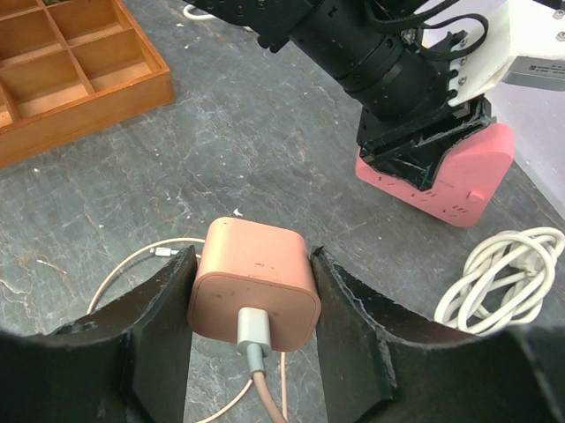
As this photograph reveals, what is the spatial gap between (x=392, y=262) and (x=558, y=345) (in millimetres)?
382

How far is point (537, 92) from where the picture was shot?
47.4cm

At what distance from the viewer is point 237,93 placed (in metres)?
0.49

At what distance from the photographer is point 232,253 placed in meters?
0.13

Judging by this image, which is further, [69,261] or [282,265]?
[69,261]

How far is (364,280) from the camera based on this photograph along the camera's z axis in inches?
15.35

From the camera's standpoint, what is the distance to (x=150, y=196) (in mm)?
404

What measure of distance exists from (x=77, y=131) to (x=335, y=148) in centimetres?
30.0

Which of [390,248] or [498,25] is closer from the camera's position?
[498,25]

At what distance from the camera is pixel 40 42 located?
0.47m

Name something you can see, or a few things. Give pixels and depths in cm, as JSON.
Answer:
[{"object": "peach cube-shaped plastic plug", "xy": [249, 251], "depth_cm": 13.2}]

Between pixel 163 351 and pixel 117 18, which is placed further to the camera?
pixel 117 18

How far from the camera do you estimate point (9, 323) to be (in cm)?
32.7

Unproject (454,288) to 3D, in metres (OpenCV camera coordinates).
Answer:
(0.145, 0.065, 0.331)

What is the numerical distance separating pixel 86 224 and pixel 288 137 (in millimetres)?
246

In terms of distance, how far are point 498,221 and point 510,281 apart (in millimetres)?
82

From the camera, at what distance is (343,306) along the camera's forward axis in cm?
9.2

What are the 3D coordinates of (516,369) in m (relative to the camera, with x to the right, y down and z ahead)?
(0.022, 0.015, 0.037)
